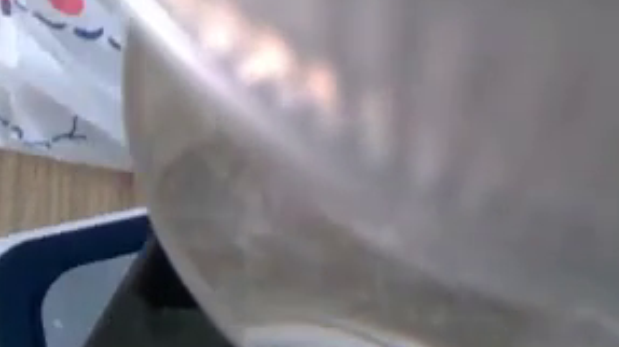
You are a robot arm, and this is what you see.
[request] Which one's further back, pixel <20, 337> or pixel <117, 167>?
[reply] pixel <117, 167>
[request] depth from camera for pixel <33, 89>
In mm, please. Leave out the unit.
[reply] 265
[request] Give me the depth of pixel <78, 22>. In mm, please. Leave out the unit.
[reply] 257
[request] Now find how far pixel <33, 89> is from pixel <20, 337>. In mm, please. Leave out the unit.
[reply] 100
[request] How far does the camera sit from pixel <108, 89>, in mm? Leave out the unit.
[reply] 258
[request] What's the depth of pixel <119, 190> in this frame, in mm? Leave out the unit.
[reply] 295
